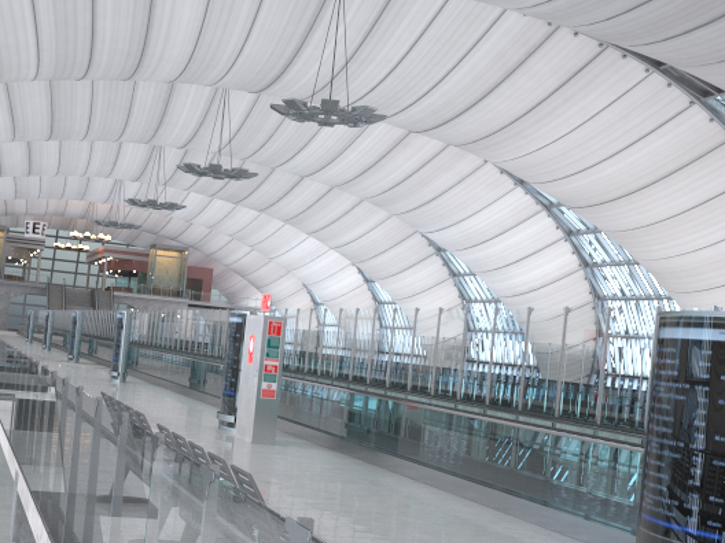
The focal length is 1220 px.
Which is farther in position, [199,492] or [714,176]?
[714,176]

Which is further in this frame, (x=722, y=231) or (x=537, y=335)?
(x=722, y=231)

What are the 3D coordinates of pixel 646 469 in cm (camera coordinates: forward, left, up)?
(772, -177, -125)

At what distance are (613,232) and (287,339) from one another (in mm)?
33302

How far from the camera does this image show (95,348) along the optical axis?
46.8 meters

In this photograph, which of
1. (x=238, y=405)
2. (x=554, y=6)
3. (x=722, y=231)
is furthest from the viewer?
(x=722, y=231)

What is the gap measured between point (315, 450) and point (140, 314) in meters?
30.9

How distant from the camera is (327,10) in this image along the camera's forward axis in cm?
4440

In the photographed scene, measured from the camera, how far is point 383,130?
64.5 metres

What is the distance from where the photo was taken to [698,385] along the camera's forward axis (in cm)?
721

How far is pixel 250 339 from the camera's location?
17647 millimetres

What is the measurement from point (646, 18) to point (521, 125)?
15756mm

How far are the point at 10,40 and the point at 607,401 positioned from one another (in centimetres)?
3509

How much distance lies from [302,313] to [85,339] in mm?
27211

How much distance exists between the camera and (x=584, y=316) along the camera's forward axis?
14241 millimetres

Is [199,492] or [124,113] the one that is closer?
[199,492]

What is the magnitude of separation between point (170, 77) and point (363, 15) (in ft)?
30.7

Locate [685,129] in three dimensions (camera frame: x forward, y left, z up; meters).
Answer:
(49.03, -12.65, 5.54)

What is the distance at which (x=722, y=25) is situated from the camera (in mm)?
34256

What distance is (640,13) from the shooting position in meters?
34.6

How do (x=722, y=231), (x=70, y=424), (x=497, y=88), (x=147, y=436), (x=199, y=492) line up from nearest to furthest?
(x=199, y=492), (x=147, y=436), (x=70, y=424), (x=497, y=88), (x=722, y=231)

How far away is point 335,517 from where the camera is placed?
34.0 feet

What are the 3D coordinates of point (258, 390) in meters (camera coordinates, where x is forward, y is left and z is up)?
(17.04, 1.46, -1.67)
